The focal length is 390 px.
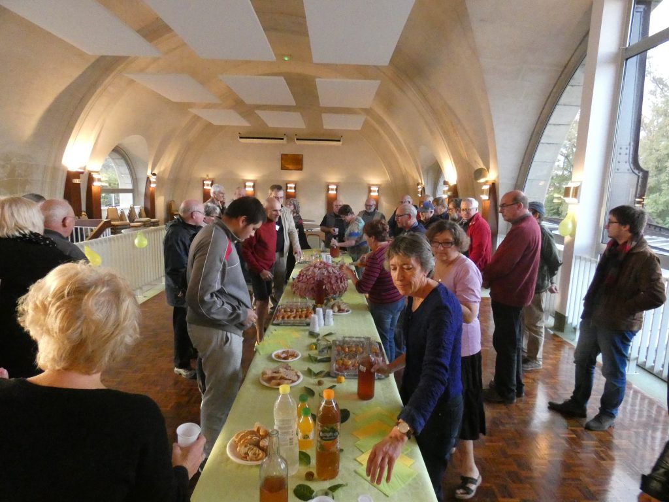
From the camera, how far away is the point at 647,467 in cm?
277

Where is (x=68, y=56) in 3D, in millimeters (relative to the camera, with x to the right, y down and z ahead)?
(-4901, -3578, 7121)

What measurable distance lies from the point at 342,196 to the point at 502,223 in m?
8.51

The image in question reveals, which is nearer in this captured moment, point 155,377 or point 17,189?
point 155,377

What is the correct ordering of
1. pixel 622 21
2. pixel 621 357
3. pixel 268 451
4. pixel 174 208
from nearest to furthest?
1. pixel 268 451
2. pixel 621 357
3. pixel 622 21
4. pixel 174 208

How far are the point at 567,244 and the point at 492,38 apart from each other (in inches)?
129

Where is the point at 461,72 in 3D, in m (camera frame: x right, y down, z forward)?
(2.32, -3.27, 7.07)

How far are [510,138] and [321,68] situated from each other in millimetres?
5832

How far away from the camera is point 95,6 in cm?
460

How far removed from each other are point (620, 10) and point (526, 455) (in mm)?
5338

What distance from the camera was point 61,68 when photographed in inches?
286

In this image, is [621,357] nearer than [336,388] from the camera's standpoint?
No

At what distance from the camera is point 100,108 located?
8.91 meters

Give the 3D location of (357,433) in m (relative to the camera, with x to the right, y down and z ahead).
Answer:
(0.10, 0.79, 1.66)

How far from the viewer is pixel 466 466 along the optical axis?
95.7 inches

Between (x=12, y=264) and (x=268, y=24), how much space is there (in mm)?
8413

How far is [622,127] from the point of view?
5047 mm

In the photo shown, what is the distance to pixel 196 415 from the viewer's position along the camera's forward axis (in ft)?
10.7

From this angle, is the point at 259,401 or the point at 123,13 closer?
the point at 259,401

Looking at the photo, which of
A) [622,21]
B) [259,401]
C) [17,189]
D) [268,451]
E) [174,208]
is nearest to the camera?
[268,451]

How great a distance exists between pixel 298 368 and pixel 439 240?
1.18 meters

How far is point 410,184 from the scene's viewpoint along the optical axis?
14.3 m

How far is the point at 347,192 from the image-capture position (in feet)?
51.5
